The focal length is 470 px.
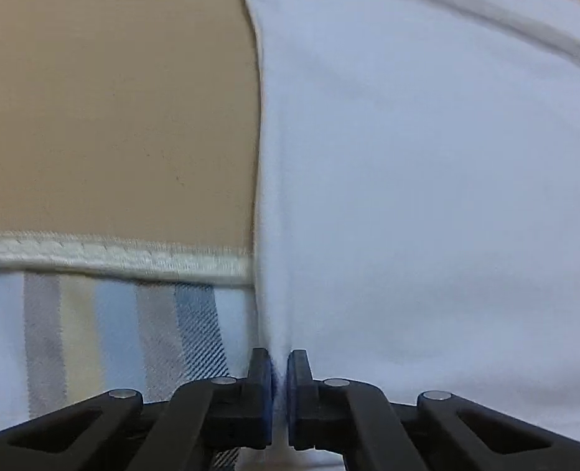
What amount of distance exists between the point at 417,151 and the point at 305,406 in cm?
17.2

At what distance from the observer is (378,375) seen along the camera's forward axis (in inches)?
6.72

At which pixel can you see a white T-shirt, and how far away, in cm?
(450, 157), 24.5 cm

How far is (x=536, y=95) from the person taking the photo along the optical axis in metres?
0.315

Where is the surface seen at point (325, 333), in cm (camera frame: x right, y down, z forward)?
(1.4, 3.7, 17.4)

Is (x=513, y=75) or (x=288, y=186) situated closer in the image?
(x=288, y=186)

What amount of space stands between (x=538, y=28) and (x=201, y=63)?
1.079 ft

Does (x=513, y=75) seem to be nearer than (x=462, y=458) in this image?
No

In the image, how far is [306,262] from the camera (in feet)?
0.612

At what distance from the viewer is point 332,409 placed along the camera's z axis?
0.102 metres

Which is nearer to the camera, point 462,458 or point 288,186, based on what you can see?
point 462,458

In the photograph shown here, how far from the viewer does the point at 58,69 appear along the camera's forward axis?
0.237 metres

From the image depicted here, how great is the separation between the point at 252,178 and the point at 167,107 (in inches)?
2.56

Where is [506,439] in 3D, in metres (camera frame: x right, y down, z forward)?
(0.043, 0.040, 0.080)

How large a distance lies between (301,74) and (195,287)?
0.132 meters

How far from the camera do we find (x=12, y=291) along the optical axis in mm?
167

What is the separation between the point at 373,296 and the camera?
18.7 cm

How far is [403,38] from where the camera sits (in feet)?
0.958
